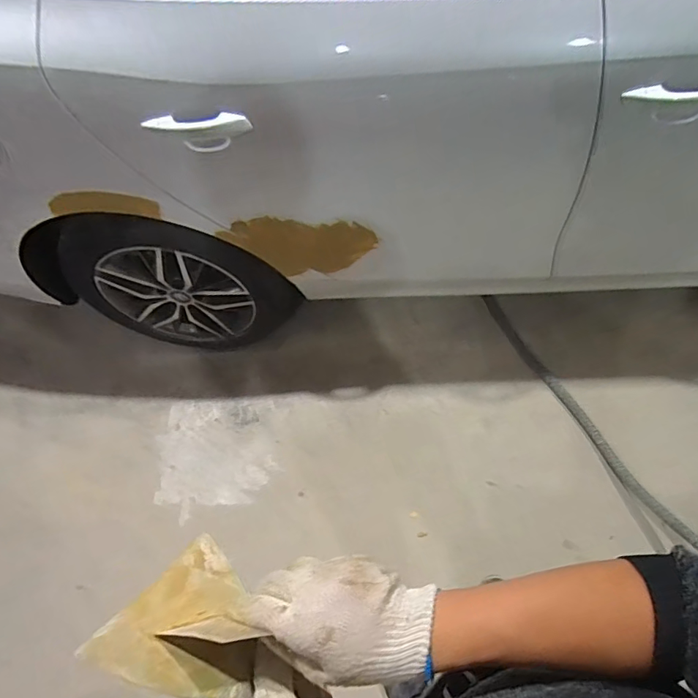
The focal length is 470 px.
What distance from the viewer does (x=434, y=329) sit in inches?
67.44

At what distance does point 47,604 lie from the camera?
1.438 meters

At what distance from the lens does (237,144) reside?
115.2cm

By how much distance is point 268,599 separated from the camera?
328mm

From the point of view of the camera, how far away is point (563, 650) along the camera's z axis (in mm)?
287

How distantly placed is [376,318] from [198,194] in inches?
29.01

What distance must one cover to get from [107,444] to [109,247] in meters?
0.674

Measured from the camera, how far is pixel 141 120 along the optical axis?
3.563 ft

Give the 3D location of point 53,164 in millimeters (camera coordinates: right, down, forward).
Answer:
(-629, -385, 1187)

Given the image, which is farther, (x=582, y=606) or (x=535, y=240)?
(x=535, y=240)

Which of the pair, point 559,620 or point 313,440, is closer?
point 559,620

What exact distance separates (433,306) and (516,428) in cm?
53.5

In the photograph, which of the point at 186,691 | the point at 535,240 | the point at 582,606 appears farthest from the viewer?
the point at 535,240

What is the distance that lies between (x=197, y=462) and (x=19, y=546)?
58.8 cm

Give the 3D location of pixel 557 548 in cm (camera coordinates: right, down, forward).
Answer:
(63.0, 60.2, 126.1)

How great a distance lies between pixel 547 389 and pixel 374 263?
72.5cm

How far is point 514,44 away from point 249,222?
0.693 metres

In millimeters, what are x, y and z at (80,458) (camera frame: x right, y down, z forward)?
(-890, 388, 1668)

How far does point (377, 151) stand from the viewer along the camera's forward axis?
3.917 ft

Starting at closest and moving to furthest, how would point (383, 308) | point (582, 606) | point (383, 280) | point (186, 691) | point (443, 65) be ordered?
1. point (582, 606)
2. point (186, 691)
3. point (443, 65)
4. point (383, 280)
5. point (383, 308)

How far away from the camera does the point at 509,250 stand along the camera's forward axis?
4.179 ft

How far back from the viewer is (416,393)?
64.61 inches

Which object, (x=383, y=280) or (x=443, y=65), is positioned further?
(x=383, y=280)
